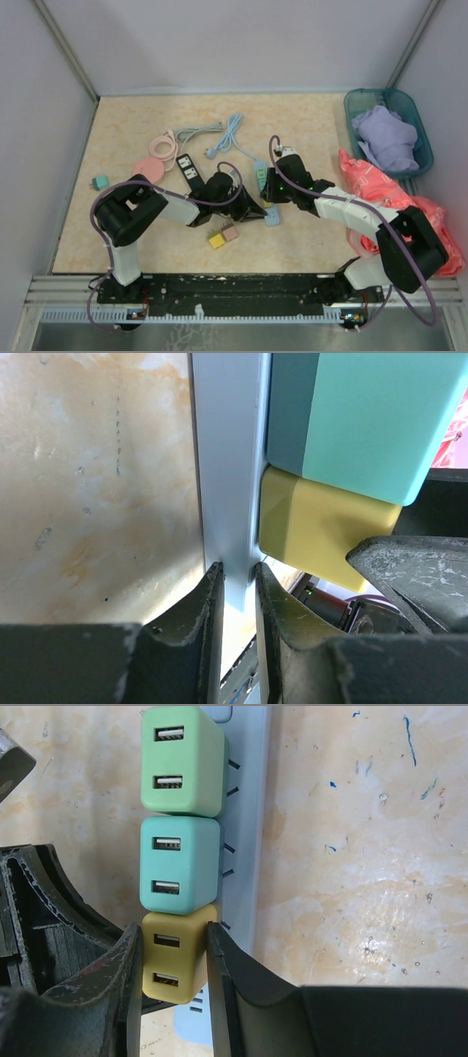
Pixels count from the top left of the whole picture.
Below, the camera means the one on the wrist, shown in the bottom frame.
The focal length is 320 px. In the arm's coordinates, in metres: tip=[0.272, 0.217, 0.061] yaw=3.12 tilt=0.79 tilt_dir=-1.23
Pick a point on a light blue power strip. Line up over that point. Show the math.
Light blue power strip: pixel (245, 852)
Spot straight below the gripper: (181, 927)
Error right in the image ≈ 0.024 m
Error up in the image ≈ 0.035 m
Image right, in the arm's axes = (cos(yaw), sin(yaw)) = (cos(3.12), sin(3.12)) = (-1.000, 0.022)
Image up, in the arm's axes = (-sin(yaw), cos(yaw)) = (-0.022, -1.000)
Move = error right × image right + error up × image up = 0.024 × (-1.000, 0.022) + 0.035 × (-0.022, -1.000) = (-0.025, -0.034) m
New position = tip + move = (0.272, 0.217) + (-0.025, -0.034) = (0.247, 0.183) m
Distance to move = √((-0.025)² + (-0.034)²) = 0.042 m
Already lined up (within 0.02 m)? 0.042 ≥ 0.02, so no
